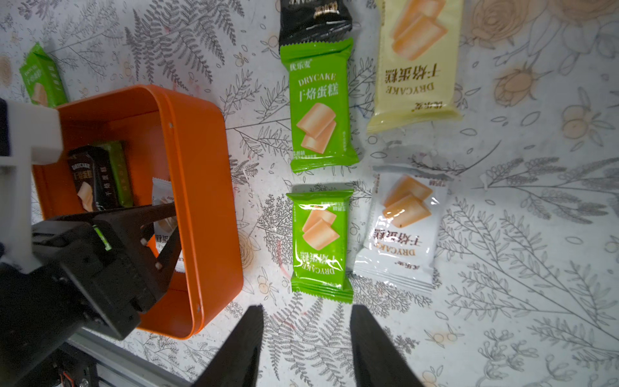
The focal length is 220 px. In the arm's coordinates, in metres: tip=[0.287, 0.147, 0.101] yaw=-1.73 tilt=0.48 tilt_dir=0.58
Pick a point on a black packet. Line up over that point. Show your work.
Black packet: pixel (314, 20)
Going straight down, the gripper lands at: (339, 255)
Gap right in the picture ≈ -0.019 m
Gap up in the picture ≈ 0.152 m
Picture right, in the arm's axes = (cos(yaw), sin(yaw)) = (cos(-1.73), sin(-1.73)) = (-0.159, -0.987)
Picture up, in the arm's axes = (-sin(yaw), cos(yaw)) = (0.987, -0.159)
Move = gap right × picture right + gap up × picture up = -0.019 × (-0.159, -0.987) + 0.152 × (0.987, -0.159) = (0.153, -0.005) m
Goal = tip + move = (0.287, 0.147) + (0.153, -0.005) = (0.440, 0.142) m
Distance to move = √(0.153² + (-0.005)²) = 0.153 m
Lined up to begin with (within 0.02 m)? 0.153 ≥ 0.02, so no
